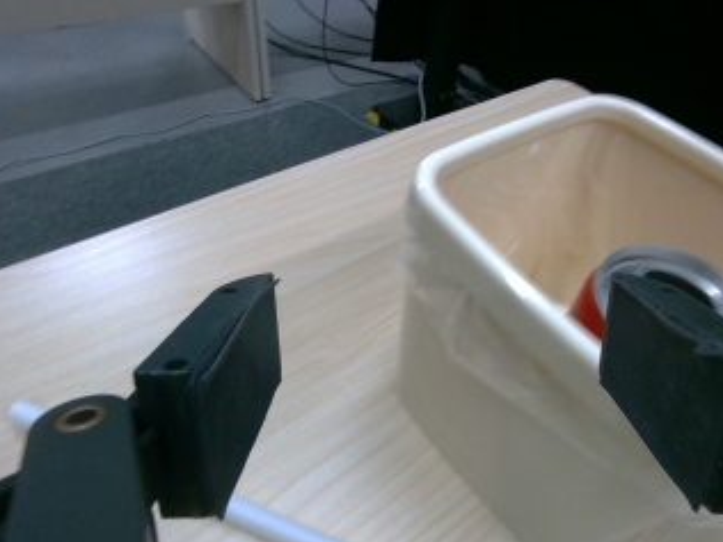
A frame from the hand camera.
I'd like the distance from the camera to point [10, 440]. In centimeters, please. Roughly 26.9 centimeters from the viewpoint.
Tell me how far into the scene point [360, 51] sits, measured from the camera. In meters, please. That's 1.916 meters.
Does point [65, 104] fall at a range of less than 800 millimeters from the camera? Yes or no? No
